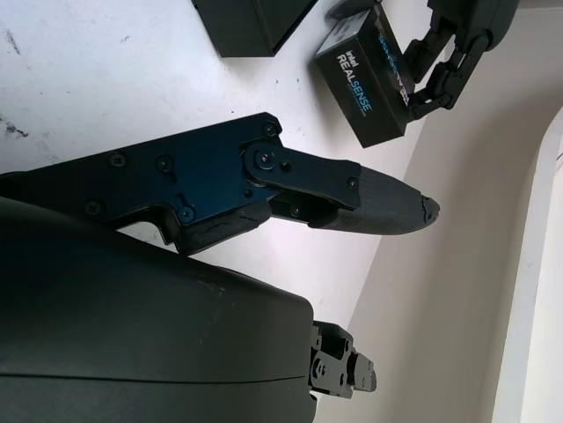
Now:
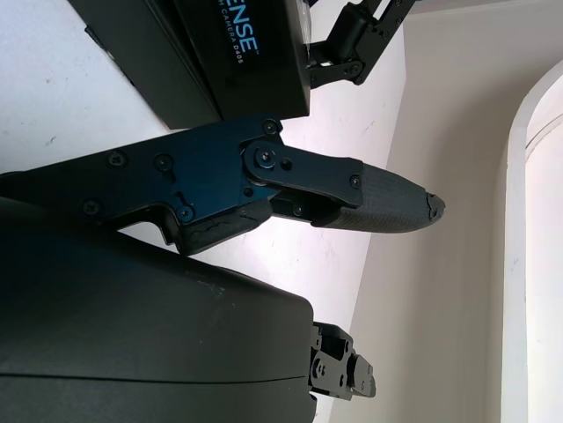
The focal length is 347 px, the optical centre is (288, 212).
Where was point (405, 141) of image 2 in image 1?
[434, 137]
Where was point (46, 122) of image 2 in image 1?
[120, 17]
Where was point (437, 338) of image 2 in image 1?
[440, 333]
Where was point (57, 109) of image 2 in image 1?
[131, 9]
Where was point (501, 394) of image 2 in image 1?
[497, 392]
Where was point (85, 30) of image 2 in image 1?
out of view
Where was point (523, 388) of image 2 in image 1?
[520, 389]
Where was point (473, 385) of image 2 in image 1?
[470, 383]
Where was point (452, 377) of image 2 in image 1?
[449, 372]
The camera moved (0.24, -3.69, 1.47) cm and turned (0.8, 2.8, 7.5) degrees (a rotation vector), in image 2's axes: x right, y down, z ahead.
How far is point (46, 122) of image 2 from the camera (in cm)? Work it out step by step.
In image 1: (120, 17)
Lens distortion: small
Corrected for the turn = (120, 17) rotated by (-0.8, -2.8, -7.5) degrees = (75, 43)
Shift in y = 43 - 122 = -79 px
Pixels from centre = 43 - 212 = -169 px
Depth = (focal length × move down - pixels from centre × move ahead) / shift = (347 × (-3.69) - (-169) × 1.47) / (-79) = (-1280.43 - (-248.43)) / (-79) = -1032 / (-79) = 13.1 cm
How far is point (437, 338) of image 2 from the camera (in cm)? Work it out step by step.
In image 1: (440, 333)
Lens distortion: small
Corrected for the turn = (440, 333) rotated by (-0.8, -2.8, -7.5) degrees = (435, 316)
Shift in y = 316 - 338 = -22 px
Pixels from centre = 316 - 212 = 104 px
Depth = (focal length × move down - pixels from centre × move ahead) / shift = (347 × (-3.69) - 104 × 1.47) / (-22) = (-1280.43 - 152.88) / (-22) = -1433.31 / (-22) = 65.2 cm
